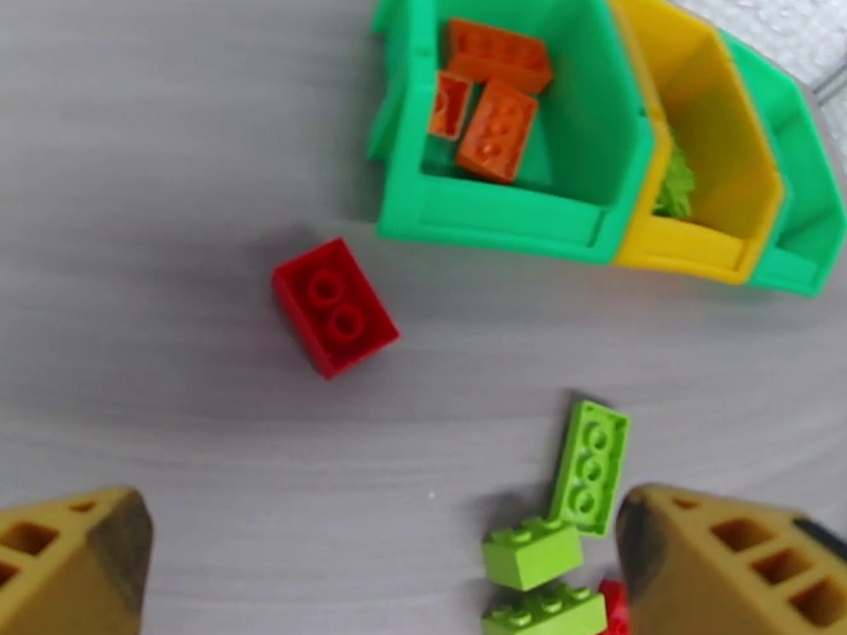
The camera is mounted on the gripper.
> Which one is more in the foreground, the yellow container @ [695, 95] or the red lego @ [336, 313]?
red lego
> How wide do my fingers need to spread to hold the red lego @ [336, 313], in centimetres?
3.5
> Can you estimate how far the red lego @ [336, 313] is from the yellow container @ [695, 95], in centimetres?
30.4
